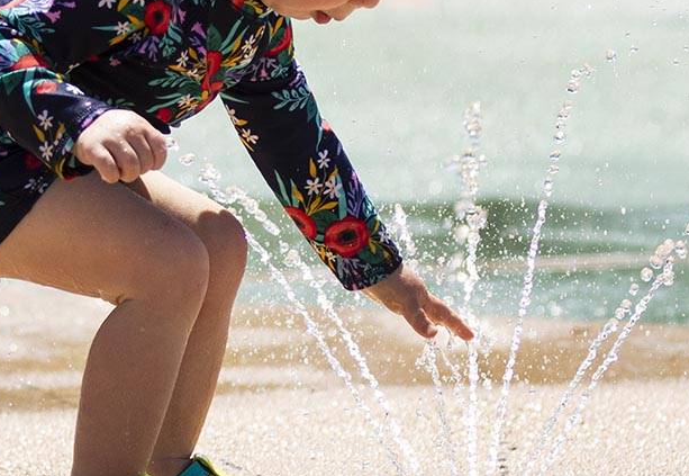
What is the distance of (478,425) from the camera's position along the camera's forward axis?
5.96 m

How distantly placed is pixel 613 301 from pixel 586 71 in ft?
17.6

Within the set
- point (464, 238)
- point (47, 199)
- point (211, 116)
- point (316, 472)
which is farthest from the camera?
point (211, 116)

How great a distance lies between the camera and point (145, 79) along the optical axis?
4676 mm

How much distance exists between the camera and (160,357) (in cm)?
445

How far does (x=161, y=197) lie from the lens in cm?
484

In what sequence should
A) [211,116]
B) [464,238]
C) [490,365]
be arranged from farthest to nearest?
[211,116] > [464,238] > [490,365]

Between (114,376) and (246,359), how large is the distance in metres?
2.43

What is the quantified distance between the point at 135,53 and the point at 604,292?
11.3ft

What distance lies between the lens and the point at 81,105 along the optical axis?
420cm

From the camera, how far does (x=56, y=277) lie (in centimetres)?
458

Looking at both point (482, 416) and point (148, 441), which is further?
point (482, 416)

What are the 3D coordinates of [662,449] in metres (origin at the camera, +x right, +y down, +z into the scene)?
(0.48, 0.32, 5.74)

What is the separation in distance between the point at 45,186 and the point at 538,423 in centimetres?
165

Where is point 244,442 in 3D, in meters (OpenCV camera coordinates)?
(-0.16, 0.32, 5.89)

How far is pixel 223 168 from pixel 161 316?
6.18m

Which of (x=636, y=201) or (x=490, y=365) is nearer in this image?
(x=490, y=365)

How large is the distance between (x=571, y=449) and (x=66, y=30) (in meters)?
1.56

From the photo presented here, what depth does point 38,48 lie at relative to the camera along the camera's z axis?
444 centimetres

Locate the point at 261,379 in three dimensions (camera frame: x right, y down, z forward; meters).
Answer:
(-0.14, 0.25, 6.60)

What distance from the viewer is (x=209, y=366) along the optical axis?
4902 mm

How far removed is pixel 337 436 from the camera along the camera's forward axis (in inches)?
233
